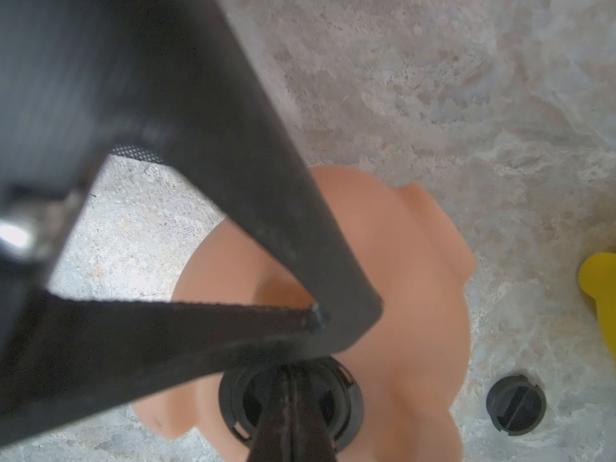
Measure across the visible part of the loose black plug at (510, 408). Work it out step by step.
Real size: about 3.8 cm
Opposite edges: (494, 425), (536, 383)
Apparent size = sqrt((536 - 494)^2 + (425 - 383)^2) = 59 px
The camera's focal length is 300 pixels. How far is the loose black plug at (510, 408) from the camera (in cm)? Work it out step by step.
Distance = focal length * real size / apparent size = 300 * 3.8 / 59 = 19.3 cm
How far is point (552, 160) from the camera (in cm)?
18.6
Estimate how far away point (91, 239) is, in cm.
17.6
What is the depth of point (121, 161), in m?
0.172
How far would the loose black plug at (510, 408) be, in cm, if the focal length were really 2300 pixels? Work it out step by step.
Distance = focal length * real size / apparent size = 2300 * 3.8 / 59 = 148.1 cm
